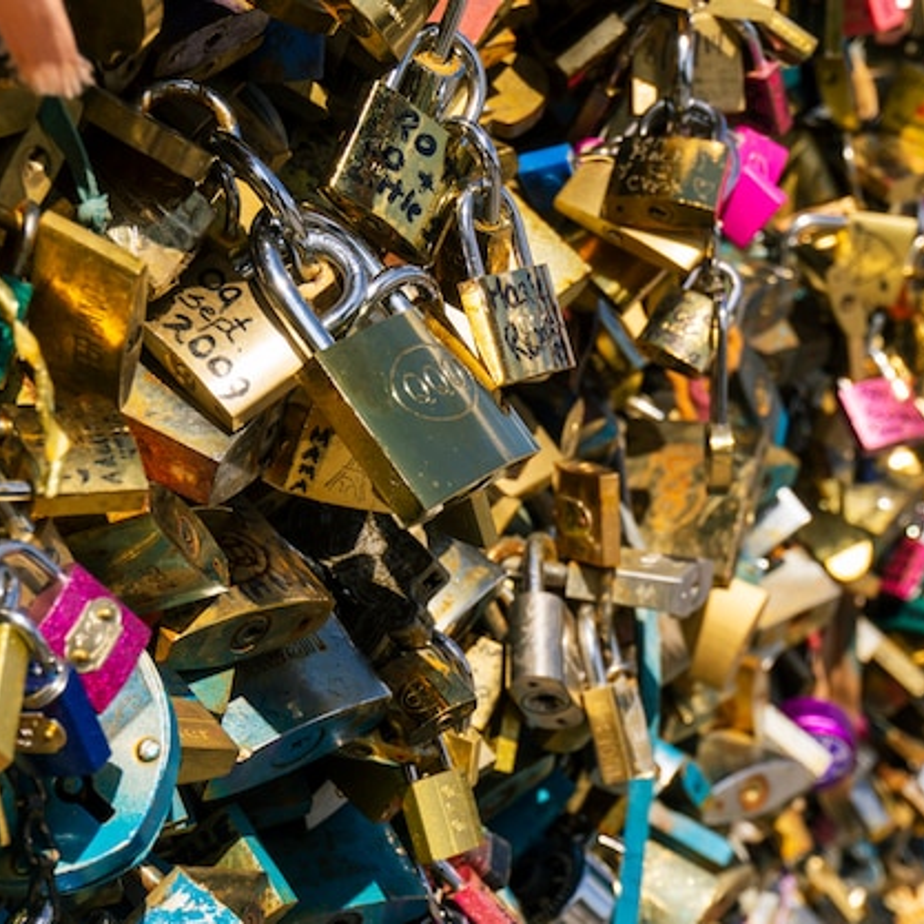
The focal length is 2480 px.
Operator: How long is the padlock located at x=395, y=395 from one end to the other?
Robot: 0.081 m
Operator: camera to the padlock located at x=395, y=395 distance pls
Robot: 0.577 m
